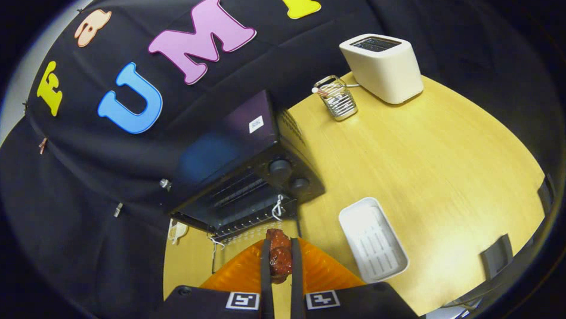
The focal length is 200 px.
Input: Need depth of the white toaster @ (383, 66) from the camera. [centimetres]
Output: 34.7 cm, roughly.
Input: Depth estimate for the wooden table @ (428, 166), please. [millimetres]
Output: Close to 307 mm.
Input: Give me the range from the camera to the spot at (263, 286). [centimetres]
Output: About 7.5 cm from the camera.
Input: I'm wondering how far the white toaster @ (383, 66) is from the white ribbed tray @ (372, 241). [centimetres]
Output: roughly 40.3 cm
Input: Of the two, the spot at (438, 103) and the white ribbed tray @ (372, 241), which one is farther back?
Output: The farther one is the spot at (438, 103).
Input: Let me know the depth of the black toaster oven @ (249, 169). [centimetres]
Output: Depth: 31.3 cm.
